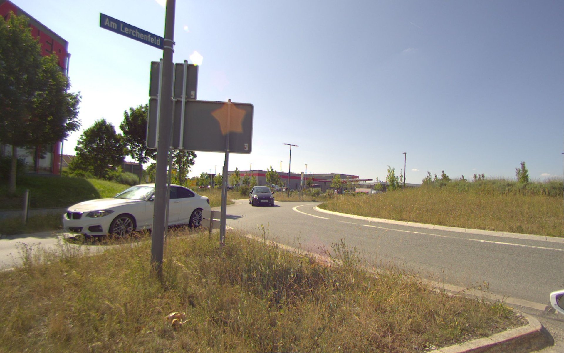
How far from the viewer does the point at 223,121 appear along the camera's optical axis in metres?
5.33

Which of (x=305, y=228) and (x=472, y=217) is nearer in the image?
(x=305, y=228)

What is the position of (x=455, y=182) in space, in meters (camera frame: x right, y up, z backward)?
(10.65, -0.25, -17.95)

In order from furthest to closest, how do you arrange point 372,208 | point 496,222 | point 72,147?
point 72,147 → point 372,208 → point 496,222

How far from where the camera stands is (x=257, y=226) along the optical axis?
950 centimetres

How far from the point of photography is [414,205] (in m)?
14.4

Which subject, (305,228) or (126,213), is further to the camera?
(305,228)

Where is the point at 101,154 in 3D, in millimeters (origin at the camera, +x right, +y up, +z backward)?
(-27208, 3469, -42980)

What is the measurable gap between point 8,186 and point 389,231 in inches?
662

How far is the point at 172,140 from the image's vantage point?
5.30 m

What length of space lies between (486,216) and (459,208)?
7.80 ft

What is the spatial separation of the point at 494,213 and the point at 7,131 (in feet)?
63.7

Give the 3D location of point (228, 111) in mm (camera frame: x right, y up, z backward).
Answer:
(-1029, 1170, -5295)

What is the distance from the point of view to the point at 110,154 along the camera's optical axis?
42766 mm

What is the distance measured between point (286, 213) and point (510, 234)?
8454 millimetres

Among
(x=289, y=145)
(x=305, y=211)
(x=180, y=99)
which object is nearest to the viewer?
(x=180, y=99)

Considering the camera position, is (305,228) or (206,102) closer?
(206,102)

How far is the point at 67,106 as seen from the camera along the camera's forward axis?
1426cm

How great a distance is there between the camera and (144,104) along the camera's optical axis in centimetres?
519

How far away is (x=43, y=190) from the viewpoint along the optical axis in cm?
1538

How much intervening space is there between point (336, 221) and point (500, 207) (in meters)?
6.84

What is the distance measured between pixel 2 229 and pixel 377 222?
1181cm

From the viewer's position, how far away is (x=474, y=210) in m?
12.0
